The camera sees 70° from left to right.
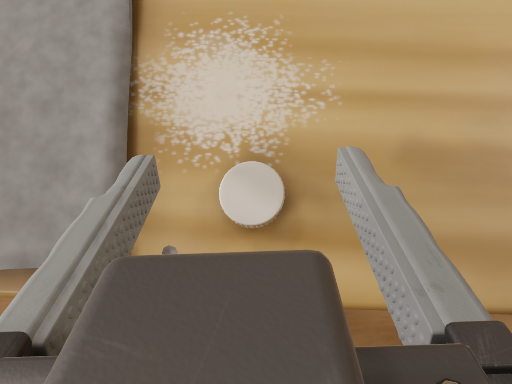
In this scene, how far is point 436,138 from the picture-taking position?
0.757 feet

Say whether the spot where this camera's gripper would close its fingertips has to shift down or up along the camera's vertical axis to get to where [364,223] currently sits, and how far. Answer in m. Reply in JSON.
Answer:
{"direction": "down", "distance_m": 0.022}

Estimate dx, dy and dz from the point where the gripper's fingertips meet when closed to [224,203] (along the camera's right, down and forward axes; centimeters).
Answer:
(-1.4, 1.8, 4.2)

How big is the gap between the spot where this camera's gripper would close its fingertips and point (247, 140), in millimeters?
69

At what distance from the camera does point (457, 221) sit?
0.725ft

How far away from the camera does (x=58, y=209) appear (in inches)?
8.61

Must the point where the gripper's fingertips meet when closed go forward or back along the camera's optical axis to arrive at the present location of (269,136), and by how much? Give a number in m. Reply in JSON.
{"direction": "forward", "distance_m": 0.065}

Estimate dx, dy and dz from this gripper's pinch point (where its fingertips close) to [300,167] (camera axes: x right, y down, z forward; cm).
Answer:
(3.2, -0.4, 6.1)

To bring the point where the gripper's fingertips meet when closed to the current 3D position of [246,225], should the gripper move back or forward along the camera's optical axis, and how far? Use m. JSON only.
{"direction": "forward", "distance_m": 0.041}

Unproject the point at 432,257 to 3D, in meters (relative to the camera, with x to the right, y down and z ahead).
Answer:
(0.046, 0.017, 0.096)

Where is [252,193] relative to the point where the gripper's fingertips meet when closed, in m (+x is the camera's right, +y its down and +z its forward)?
(0.002, 0.012, 0.043)

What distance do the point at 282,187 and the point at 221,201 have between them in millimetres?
36

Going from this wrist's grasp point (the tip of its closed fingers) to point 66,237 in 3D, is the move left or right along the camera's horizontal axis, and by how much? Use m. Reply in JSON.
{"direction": "left", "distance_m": 0.052}

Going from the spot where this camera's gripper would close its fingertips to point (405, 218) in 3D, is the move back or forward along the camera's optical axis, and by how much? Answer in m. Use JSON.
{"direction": "back", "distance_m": 0.057}

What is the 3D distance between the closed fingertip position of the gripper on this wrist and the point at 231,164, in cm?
6.4

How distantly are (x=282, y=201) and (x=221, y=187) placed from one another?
3.6 cm

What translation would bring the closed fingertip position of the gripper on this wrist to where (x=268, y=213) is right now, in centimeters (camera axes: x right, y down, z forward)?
(1.1, 2.3, 4.0)

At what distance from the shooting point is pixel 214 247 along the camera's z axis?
22.2 centimetres

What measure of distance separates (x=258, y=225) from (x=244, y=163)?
3.7cm

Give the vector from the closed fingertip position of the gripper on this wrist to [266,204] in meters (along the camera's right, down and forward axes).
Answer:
(0.010, 0.018, 0.041)
